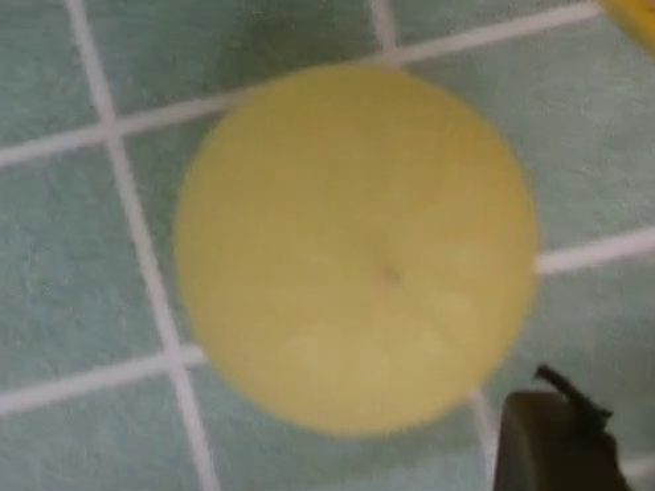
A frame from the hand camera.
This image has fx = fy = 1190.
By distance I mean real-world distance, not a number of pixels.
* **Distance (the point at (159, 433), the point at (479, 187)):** 7.4 cm.
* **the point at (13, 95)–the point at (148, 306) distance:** 4.3 cm.
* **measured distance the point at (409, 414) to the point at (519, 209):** 3.5 cm.
